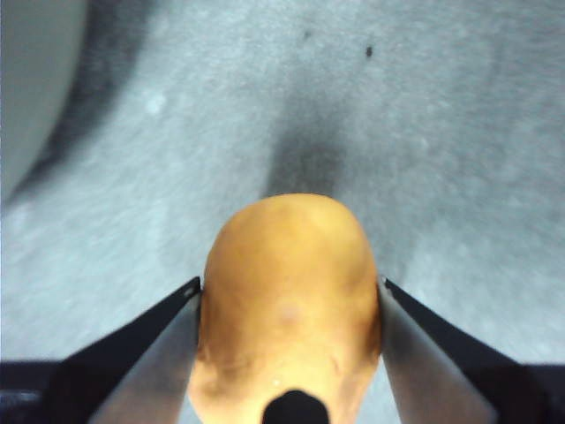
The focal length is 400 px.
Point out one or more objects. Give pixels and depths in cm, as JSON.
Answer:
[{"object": "potato", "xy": [290, 300], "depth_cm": 9.9}]

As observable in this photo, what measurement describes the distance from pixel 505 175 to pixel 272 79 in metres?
0.10

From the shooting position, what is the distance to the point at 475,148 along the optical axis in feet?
0.51

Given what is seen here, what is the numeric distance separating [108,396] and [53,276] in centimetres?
13.5

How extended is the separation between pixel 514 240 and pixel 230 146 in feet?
0.40

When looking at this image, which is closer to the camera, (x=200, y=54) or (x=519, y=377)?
(x=519, y=377)

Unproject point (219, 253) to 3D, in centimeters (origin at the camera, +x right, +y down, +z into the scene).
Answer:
(-2.0, 1.2, 11.3)

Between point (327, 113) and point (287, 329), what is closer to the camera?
point (287, 329)

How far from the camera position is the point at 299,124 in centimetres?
16.1

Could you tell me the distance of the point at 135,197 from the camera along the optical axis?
174mm

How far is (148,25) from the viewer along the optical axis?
0.527 ft

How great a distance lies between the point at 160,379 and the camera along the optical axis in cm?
9.5

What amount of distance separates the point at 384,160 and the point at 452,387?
9.5cm

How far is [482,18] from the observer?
5.79 inches

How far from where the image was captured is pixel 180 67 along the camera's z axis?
6.38 inches

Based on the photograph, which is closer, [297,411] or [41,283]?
[297,411]

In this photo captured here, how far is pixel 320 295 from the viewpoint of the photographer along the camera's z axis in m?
0.10

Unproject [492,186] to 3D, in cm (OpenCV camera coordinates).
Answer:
(7.9, -0.9, 15.7)
